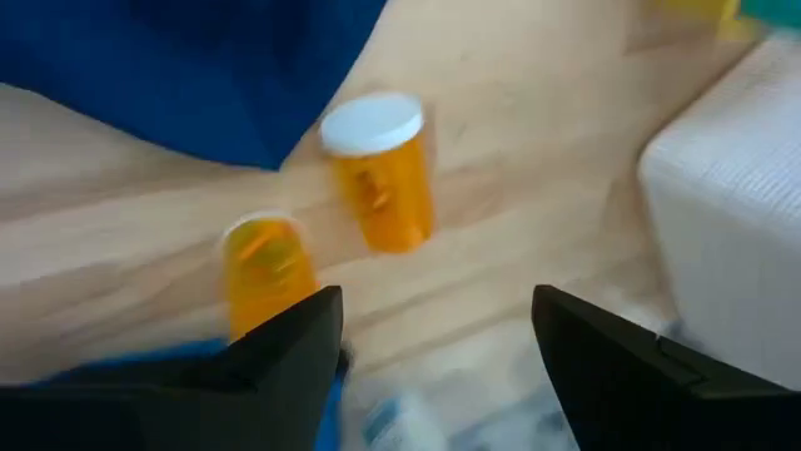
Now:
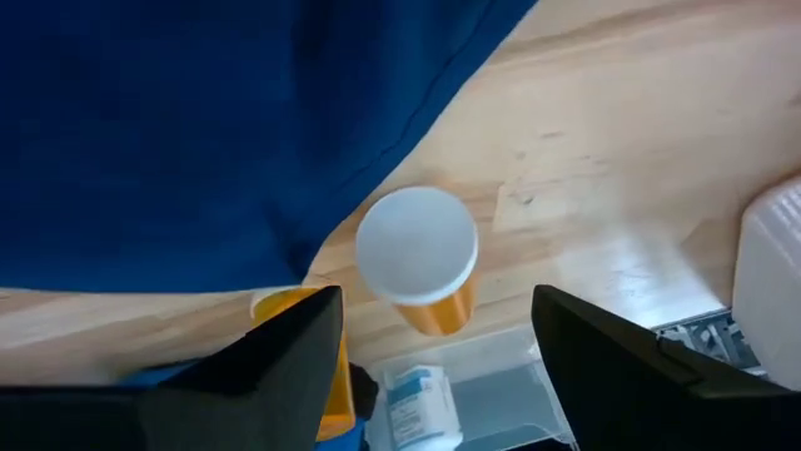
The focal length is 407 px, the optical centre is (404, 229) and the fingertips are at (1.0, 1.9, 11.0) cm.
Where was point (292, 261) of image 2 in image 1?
[266, 145]
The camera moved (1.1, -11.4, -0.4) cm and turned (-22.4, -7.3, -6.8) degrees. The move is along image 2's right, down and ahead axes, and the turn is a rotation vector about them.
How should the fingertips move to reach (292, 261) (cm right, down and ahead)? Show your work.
Same point in image 1: (266, 145)
Lens distortion: small
Without the rotation = (266, 145) rotated by (22.4, 7.3, 6.8) degrees = (325, -55)
Disparity in y = -55 - 261 = -316 px
Pixels from centre = -55 - 229 = -284 px
Depth = (focal length × move down - pixels from centre × move ahead) / disparity = (407 × (-11.4) - (-284) × (-0.4)) / (-316) = (-4639.8 - 113.6) / (-316) = -4753.4 / (-316) = 15.0 cm
Right of the camera = (x - centre x) × depth / focal length = (292 - 404) × 15.0 / 407 = -4.1 cm
Down from the camera = (y - centre y) × depth / focal length = (261 - 229) × 15.0 / 407 = 1.2 cm
Offset = (right, down, depth) - fingertips = (-4.1, 1.2, 15.0) - (1.0, 1.9, 11.0) = (-5.1, -0.7, 4.0) cm
Between the fingers? no
